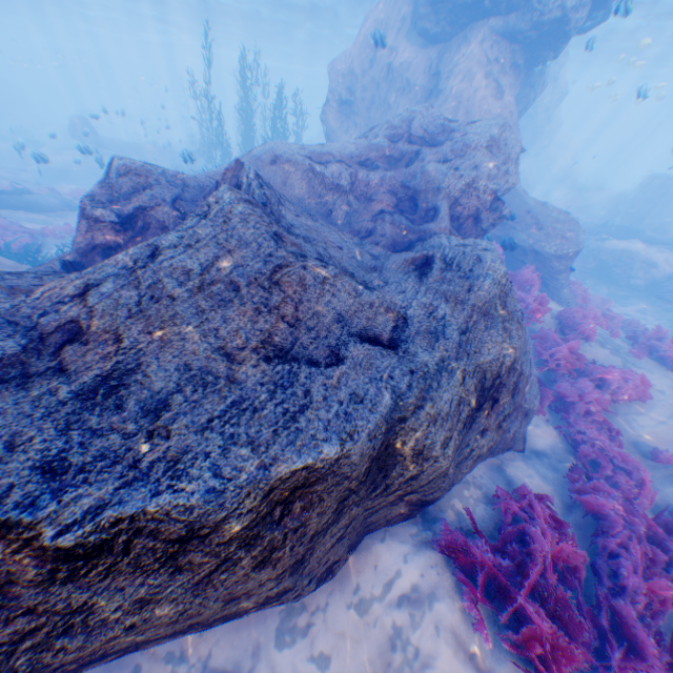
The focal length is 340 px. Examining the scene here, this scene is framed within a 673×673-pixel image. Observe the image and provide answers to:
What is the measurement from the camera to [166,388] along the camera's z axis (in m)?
2.75

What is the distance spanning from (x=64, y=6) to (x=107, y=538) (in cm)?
5718

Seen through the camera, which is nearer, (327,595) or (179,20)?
(327,595)

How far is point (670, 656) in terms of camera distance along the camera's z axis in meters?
3.73

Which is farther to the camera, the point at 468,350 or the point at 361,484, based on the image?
the point at 468,350

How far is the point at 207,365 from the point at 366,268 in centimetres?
303

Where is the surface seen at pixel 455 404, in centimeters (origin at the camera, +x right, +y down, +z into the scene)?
(129, 74, 365)

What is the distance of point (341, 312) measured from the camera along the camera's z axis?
388cm

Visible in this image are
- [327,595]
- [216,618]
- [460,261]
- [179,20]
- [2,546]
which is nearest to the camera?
[2,546]

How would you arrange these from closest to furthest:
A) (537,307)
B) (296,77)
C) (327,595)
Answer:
1. (327,595)
2. (537,307)
3. (296,77)

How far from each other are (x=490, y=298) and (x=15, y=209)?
68.5 ft

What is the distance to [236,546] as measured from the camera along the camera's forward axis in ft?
8.09

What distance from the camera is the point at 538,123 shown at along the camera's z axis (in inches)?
1059

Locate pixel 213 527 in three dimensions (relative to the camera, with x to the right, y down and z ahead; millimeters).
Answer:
(-835, 1301, 2293)

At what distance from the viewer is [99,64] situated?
56156mm

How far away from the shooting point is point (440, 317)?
4047 millimetres

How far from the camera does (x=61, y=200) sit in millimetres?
16781

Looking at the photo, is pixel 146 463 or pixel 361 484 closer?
pixel 146 463

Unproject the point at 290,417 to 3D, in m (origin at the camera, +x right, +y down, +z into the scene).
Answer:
(-0.37, 0.66, 2.71)

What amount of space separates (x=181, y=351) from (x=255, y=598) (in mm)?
2273

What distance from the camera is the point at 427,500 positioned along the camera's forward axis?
4016 mm

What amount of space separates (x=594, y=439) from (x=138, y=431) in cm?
828

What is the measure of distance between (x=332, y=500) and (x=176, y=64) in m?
104
